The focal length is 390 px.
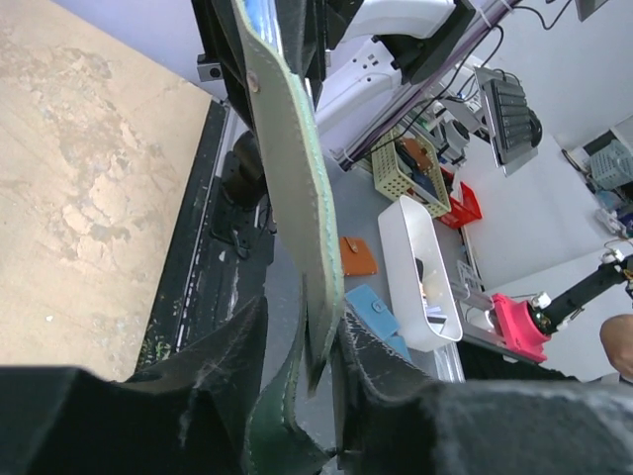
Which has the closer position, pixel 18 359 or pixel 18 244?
pixel 18 359

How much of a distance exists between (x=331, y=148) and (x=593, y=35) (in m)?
2.25

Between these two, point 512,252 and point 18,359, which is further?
point 512,252

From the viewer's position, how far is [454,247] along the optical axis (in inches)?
117.82

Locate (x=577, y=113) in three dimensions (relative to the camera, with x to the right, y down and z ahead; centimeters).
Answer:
(176.5, -88.0, 262.6)

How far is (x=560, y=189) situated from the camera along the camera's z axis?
2640mm

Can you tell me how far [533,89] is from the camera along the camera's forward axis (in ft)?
8.18

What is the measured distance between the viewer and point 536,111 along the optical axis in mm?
2619

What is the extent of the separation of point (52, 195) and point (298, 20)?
43.8cm

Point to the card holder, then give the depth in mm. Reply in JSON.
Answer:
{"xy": [293, 158], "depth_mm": 106}

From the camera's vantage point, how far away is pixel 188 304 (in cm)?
50.7

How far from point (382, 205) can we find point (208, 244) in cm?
50.4

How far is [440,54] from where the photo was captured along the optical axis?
50.3 cm

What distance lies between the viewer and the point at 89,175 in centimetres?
51.4

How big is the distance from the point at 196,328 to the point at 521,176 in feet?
9.92

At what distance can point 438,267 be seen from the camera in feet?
2.70

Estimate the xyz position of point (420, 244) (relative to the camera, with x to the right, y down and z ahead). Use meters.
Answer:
(0.227, 0.009, 0.878)

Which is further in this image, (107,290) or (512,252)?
(512,252)
